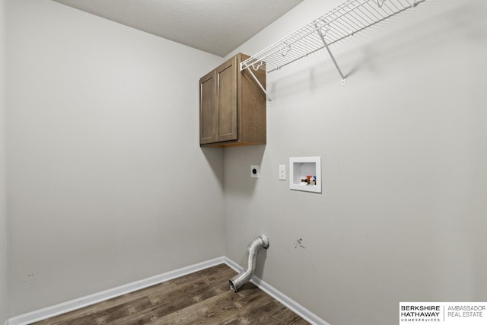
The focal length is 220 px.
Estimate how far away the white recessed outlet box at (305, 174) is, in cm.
172.8
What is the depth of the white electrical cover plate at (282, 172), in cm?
188.0
